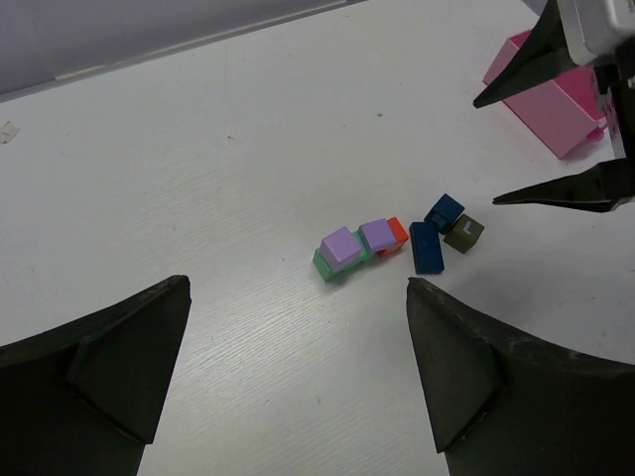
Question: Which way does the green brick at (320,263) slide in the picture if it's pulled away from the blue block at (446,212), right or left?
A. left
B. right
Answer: A. left

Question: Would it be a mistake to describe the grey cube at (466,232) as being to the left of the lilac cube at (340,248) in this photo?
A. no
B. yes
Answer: B. yes

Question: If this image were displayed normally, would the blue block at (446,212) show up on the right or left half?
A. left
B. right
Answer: B. right

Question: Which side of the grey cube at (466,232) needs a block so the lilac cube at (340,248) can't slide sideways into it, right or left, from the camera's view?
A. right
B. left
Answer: B. left

